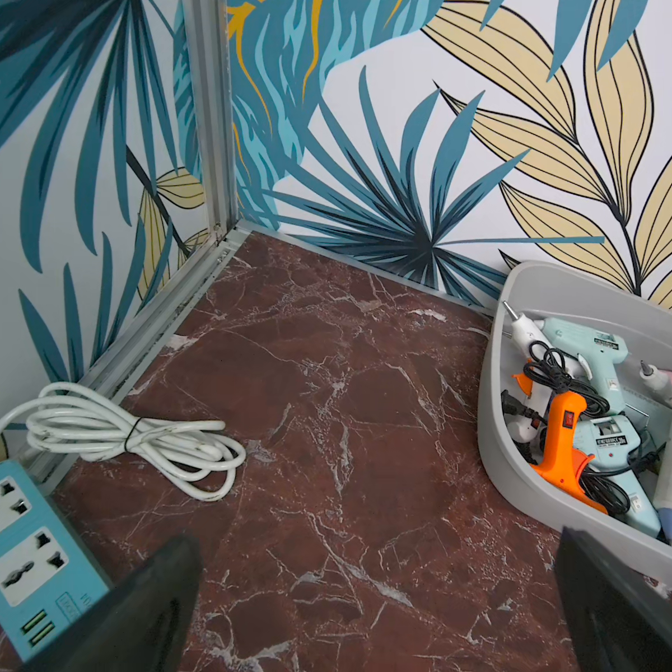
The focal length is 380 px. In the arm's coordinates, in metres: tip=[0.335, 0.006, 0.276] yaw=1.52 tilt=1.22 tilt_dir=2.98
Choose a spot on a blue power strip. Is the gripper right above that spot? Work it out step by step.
Blue power strip: at (40, 579)
Going straight down, the gripper lands at: (280, 645)
Gap right in the picture ~ -0.166 m
Gap up in the picture ~ 0.029 m
Picture right, in the arm's axes = (cos(yaw), sin(yaw)) = (cos(1.52), sin(1.52)) = (0.051, 0.999)
Picture up, in the arm's axes = (-sin(yaw), cos(yaw)) = (-0.999, 0.051)
Move = gap right * picture right + gap up * picture up = -0.166 * (0.051, 0.999) + 0.029 * (-0.999, 0.051) = (-0.037, -0.164) m
New position = tip + move = (0.335, 0.006) + (-0.037, -0.164) = (0.298, -0.158) m
Length of the move = sqrt((-0.037)**2 + (-0.164)**2) = 0.168 m
Lined up (within 0.02 m)? 0.168 >= 0.02, so no
